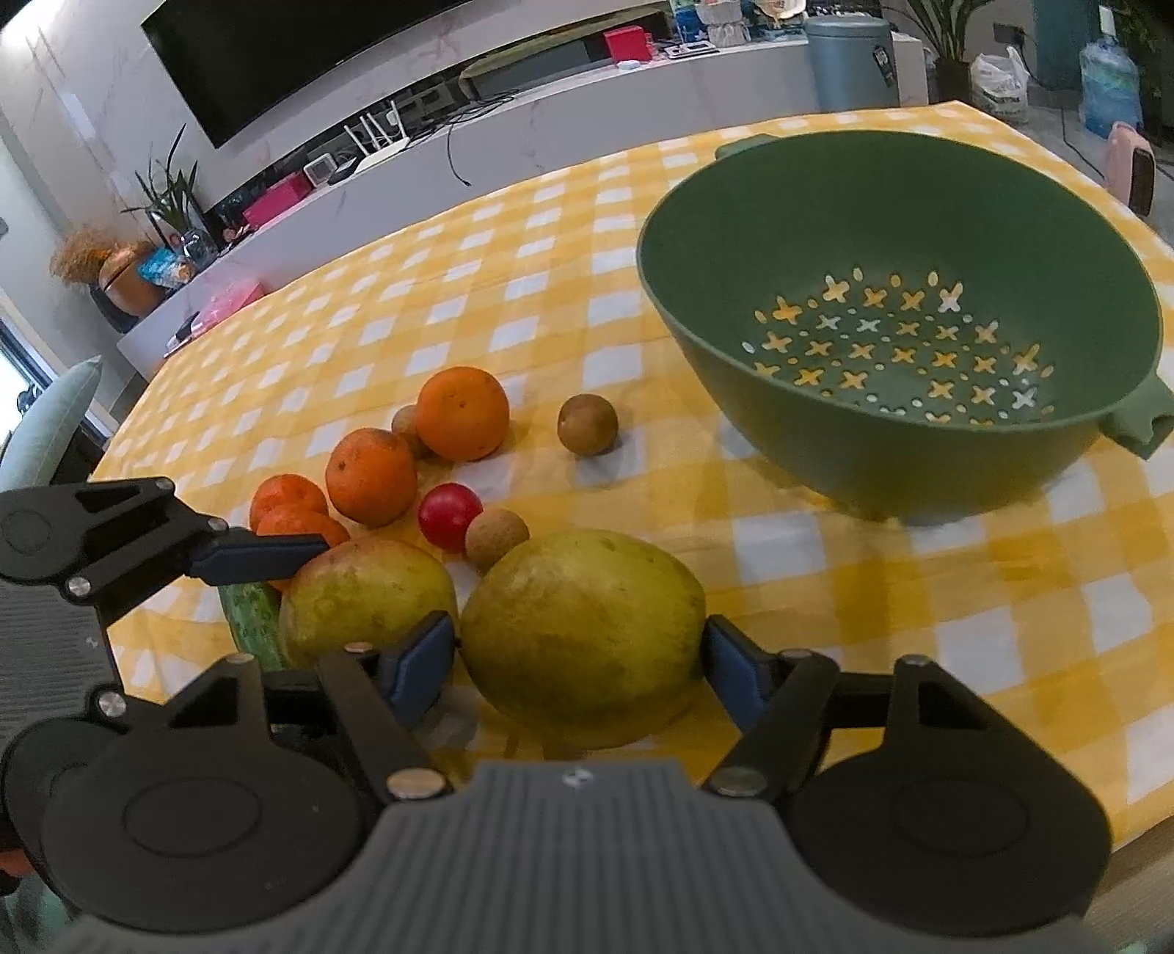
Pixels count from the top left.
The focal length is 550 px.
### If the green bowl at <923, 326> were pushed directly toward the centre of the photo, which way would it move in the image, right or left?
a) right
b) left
b)

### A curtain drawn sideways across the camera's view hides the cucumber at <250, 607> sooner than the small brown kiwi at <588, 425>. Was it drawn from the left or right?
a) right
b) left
b)

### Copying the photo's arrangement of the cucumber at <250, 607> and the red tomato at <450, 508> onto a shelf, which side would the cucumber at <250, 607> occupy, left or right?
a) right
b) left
b)

